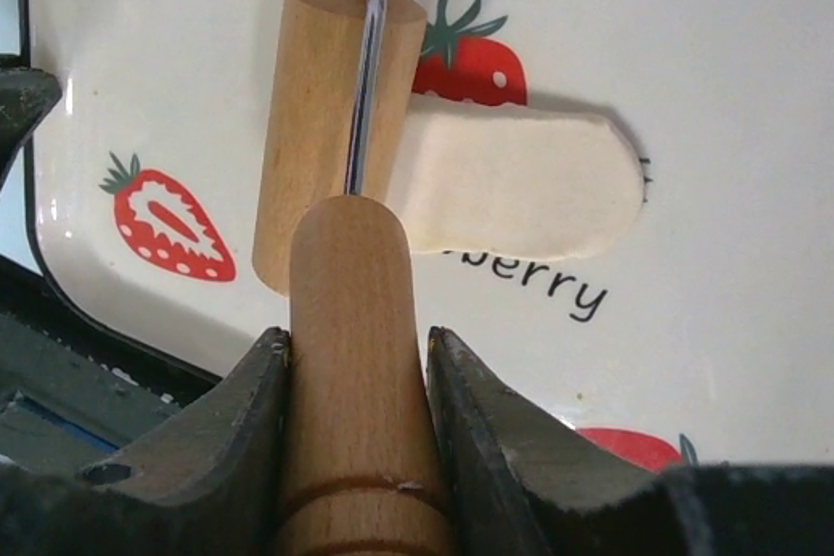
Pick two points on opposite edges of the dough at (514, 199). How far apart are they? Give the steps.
Real size ≈ 5.2 cm
Edges: (509, 256), (523, 108)
Size in pixels = √((523 − 509)² + (256 − 108)²) = 149 px
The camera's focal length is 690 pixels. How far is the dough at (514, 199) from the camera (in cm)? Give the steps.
Distance = focal length × real size / size in pixels = 690 × 5.2 / 149 = 24.1 cm
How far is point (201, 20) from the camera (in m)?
0.241
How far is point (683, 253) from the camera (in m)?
0.225
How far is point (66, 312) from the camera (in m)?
0.349
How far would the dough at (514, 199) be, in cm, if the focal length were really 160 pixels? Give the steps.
Distance = focal length × real size / size in pixels = 160 × 5.2 / 149 = 5.6 cm
